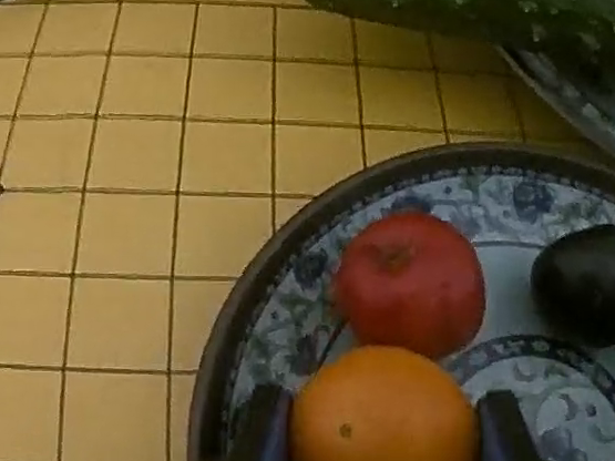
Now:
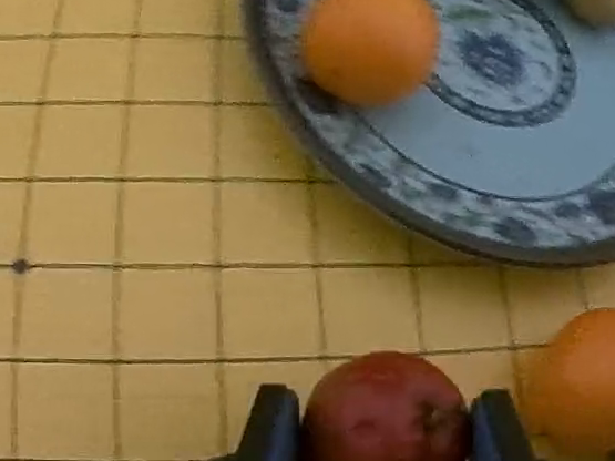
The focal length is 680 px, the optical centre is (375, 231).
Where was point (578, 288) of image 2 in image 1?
out of view
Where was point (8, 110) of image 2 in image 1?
out of view
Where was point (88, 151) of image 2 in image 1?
out of view
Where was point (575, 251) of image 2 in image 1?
out of view
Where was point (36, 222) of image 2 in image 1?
out of view
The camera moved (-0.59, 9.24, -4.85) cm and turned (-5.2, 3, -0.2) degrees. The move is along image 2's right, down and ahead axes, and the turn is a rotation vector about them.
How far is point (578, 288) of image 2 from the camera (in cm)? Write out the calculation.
Same point in image 1: out of view, so can't triangulate
Depth by eye ≈ 17.6 cm
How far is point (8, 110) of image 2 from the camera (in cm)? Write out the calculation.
Same point in image 1: out of view, so can't triangulate
Depth by eye ≈ 15.7 cm
